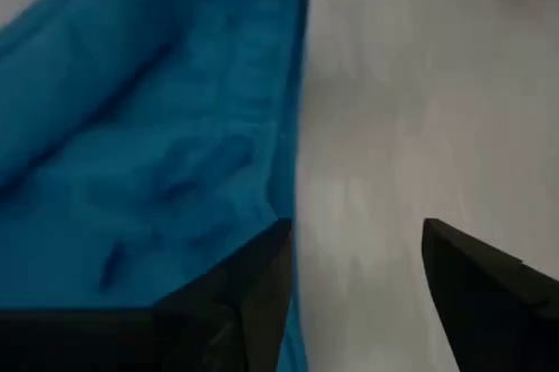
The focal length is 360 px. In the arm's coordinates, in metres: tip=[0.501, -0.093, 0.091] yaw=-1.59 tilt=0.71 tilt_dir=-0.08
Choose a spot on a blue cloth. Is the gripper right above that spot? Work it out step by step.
Blue cloth: at (138, 76)
Going straight down, the gripper lands at: (347, 266)
Error right in the picture ~ -0.114 m
Error up in the picture ~ 0.100 m
Picture right, in the arm's axes = (cos(yaw), sin(yaw)) = (cos(-1.59), sin(-1.59)) = (-0.019, -1.000)
Picture up, in the arm's axes = (-sin(yaw), cos(yaw)) = (1.000, -0.019)
Move = error right * picture right + error up * picture up = -0.114 * (-0.019, -1.000) + 0.100 * (1.000, -0.019) = (0.102, 0.112) m
New position = tip + move = (0.501, -0.093) + (0.102, 0.112) = (0.603, 0.019) m
Distance to move = sqrt(0.102**2 + 0.112**2) = 0.151 m
Lined up (within 0.02 m)? 0.151 >= 0.02, so no
